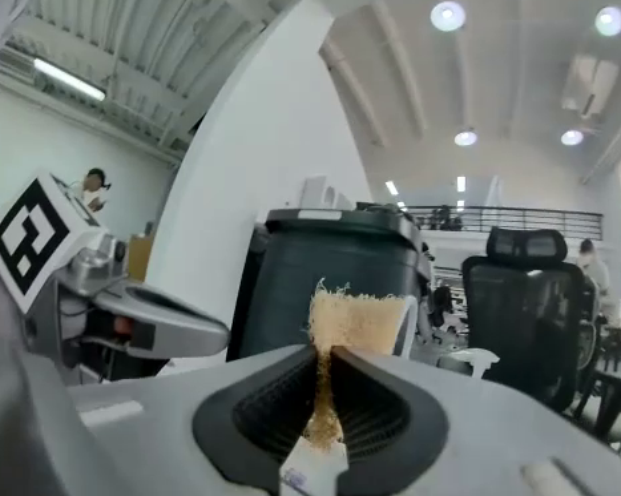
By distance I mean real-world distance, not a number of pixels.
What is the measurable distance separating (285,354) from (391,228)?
44.2 centimetres

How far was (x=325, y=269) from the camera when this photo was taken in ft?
1.834

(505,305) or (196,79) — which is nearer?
(505,305)

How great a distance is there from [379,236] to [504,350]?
0.627 metres

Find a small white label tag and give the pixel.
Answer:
(305, 480)

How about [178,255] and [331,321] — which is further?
[178,255]

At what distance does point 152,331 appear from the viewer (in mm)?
103

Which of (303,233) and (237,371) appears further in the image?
(303,233)

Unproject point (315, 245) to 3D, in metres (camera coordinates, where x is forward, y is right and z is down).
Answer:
(0.590, 0.015, -0.008)

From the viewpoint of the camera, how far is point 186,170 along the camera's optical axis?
49.9cm

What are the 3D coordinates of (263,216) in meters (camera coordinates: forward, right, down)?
(0.700, -0.165, -0.112)

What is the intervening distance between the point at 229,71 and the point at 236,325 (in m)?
1.953

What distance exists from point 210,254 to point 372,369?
56.3 centimetres

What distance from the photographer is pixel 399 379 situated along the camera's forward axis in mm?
63

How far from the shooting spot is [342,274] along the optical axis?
534mm

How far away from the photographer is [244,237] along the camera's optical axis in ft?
2.082

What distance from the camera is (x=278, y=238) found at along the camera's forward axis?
0.669 meters

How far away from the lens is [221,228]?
0.565m
